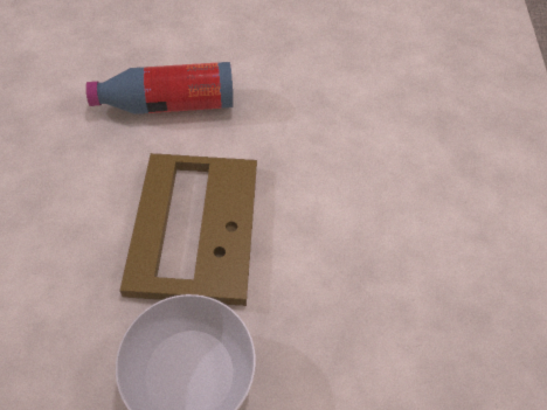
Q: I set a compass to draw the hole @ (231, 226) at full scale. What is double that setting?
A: roughly 1.3 cm
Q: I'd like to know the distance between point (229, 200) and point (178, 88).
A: roughly 15.6 cm
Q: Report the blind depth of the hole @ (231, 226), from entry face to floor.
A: roughly 0.7 cm
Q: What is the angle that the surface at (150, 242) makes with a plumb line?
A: roughly 90°
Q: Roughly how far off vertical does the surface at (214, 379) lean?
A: roughly 90°
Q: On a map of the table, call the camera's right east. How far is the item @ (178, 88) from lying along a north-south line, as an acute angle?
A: roughly 78°
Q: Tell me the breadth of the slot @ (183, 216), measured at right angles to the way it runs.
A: roughly 4.0 cm
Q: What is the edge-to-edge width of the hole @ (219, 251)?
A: roughly 1.3 cm
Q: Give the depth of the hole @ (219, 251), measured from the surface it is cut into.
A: roughly 1.2 cm
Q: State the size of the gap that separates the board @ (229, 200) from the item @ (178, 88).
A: roughly 6.3 cm
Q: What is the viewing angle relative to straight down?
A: roughly 33°
